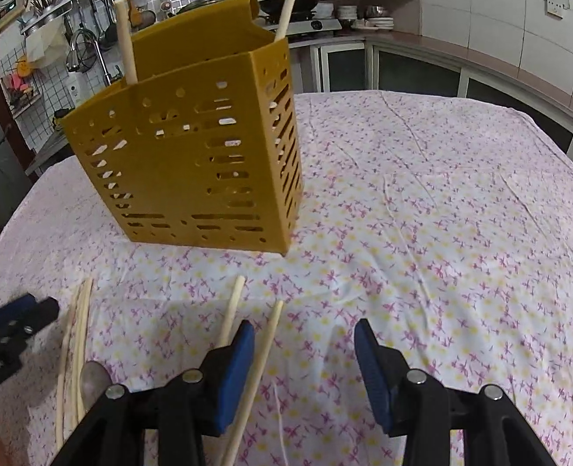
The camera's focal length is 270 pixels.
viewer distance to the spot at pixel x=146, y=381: 13.1 cm.
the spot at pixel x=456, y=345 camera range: 12.2 cm.
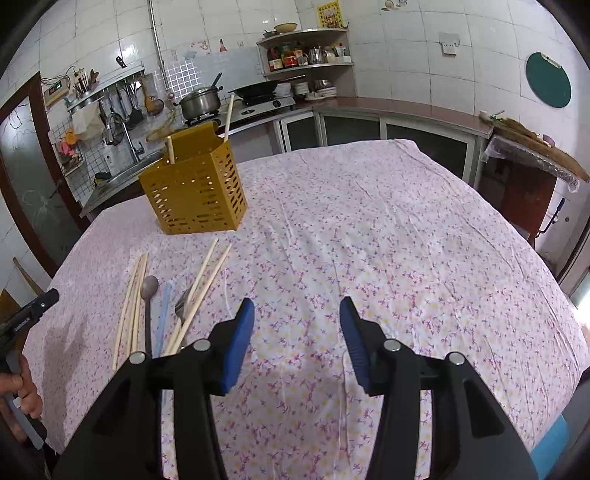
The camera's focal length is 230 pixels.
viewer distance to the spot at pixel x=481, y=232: 24.6 cm.
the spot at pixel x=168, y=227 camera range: 36.7 cm.
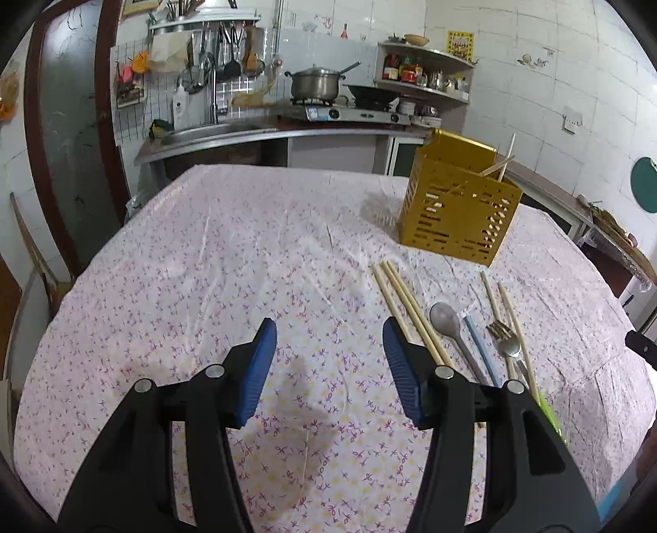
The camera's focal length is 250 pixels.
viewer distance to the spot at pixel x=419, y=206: 30.8 cm.
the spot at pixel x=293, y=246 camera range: 31.9 cm.
